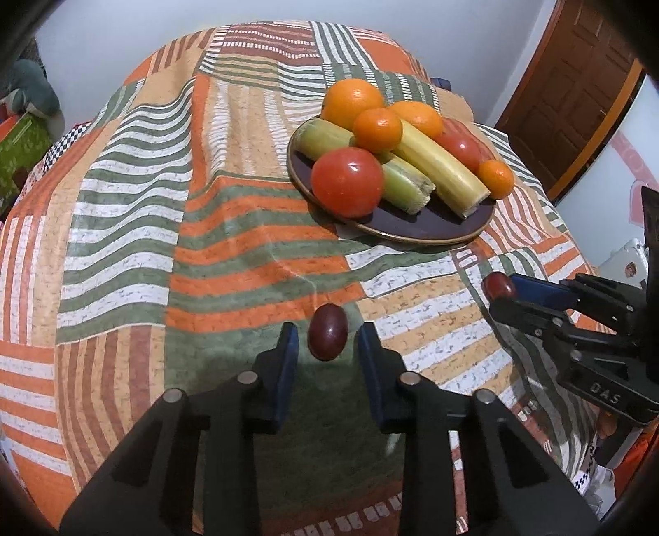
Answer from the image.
Would the part of the striped patchwork cloth at x=161, y=252 be in the half of this photo touching the neighbouring image if the neighbour went on the left?
[a] no
[b] yes
Answer: b
If the dark round plate at x=435, y=226 were slid sideways to the farther side edge of the photo, which edge would it reach, left or right?
[a] left
[b] right
Answer: a
